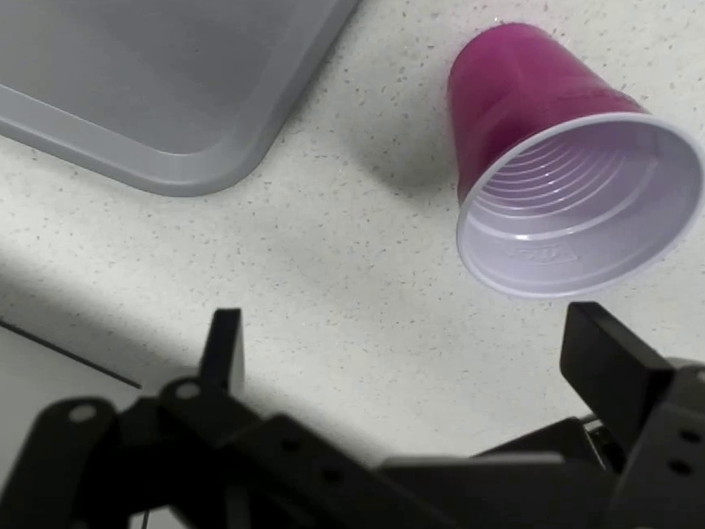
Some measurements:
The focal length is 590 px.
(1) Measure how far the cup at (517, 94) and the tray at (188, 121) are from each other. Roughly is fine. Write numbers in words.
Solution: seven inches
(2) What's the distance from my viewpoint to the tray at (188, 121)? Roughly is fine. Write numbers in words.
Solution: thirteen inches
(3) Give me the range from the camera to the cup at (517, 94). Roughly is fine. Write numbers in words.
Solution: nine inches
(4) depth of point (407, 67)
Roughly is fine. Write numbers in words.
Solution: twelve inches
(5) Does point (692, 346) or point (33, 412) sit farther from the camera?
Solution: point (692, 346)
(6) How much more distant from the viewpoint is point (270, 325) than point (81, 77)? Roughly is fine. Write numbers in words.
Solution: six inches
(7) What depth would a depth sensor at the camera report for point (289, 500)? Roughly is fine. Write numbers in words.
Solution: three inches
